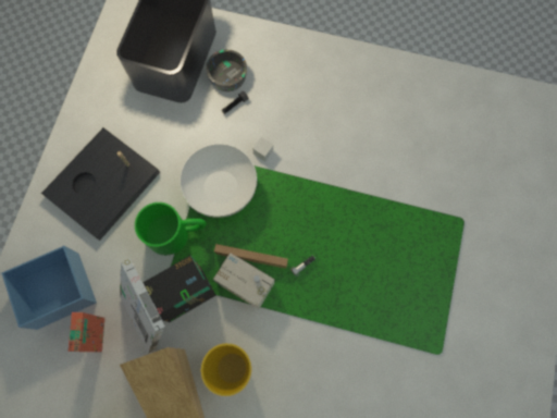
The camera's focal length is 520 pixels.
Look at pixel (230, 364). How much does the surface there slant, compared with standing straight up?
90 deg
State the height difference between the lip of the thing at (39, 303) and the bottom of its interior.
6.2 centimeters
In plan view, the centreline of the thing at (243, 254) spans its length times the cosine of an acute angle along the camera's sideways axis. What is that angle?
12 deg
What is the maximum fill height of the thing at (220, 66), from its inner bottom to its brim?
2.7 centimeters
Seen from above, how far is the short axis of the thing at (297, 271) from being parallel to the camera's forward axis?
37 deg
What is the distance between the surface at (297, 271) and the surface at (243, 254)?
9.6 centimeters
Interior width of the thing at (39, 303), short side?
8.9 centimeters
